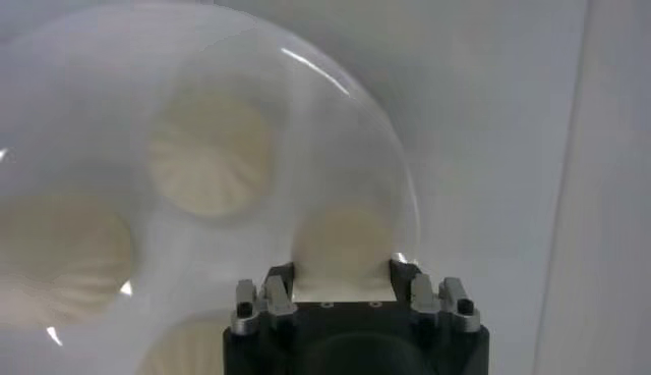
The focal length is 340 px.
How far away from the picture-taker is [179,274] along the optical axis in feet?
0.741

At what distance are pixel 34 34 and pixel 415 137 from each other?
0.256 m

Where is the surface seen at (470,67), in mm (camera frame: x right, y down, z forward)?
(125, -110, 292)

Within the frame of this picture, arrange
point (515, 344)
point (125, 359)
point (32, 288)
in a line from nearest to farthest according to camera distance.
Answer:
1. point (32, 288)
2. point (125, 359)
3. point (515, 344)

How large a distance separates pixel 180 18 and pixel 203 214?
0.123 meters

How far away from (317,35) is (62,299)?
23.9 cm

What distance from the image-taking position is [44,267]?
0.624ft

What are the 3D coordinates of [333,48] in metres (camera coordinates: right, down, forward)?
(0.004, -0.110, 0.253)

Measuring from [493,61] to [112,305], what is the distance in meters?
0.355

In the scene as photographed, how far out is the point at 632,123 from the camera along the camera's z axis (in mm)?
323

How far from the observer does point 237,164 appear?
0.761ft

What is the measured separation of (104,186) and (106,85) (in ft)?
0.203

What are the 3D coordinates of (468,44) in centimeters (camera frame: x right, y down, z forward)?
(12.2, -13.0, 29.0)

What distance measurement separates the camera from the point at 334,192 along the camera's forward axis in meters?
0.254

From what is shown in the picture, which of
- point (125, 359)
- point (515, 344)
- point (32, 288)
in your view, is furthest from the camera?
point (515, 344)

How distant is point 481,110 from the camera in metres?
0.298

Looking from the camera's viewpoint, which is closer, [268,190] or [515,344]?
[268,190]

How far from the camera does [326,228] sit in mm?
234

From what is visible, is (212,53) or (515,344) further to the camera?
(515,344)

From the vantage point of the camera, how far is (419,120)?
280 millimetres

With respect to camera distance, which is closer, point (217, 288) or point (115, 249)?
point (115, 249)

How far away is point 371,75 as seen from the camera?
0.868ft

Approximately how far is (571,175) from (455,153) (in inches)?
5.41
